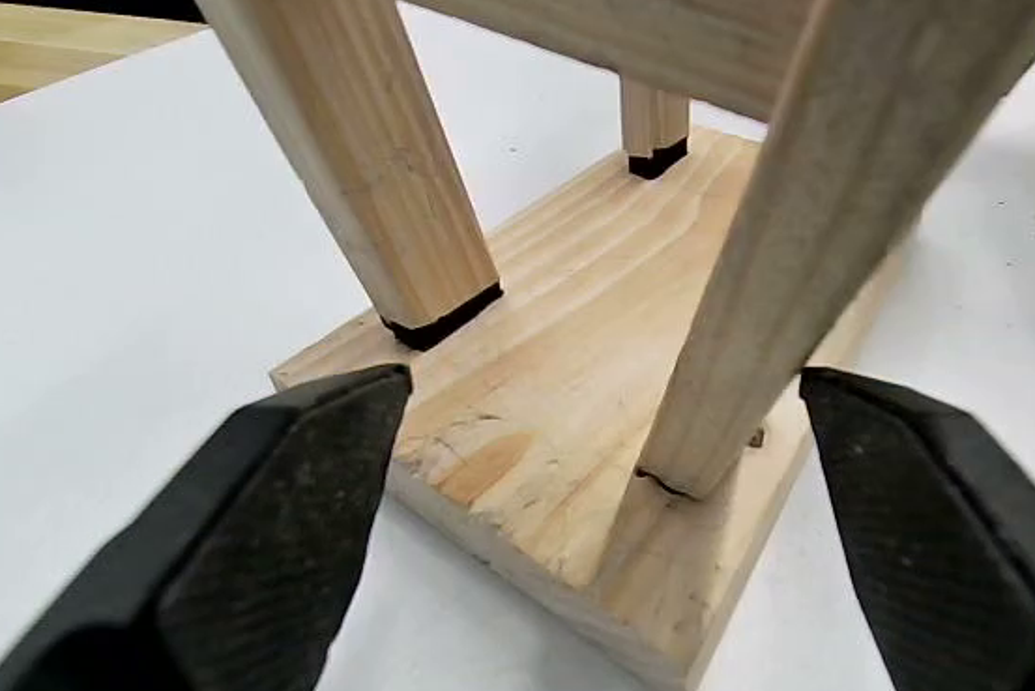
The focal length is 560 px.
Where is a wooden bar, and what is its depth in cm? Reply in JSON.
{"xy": [320, 51], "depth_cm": 10.7}
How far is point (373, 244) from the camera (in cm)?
13.9
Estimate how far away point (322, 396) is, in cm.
7.4
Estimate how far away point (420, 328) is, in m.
0.164
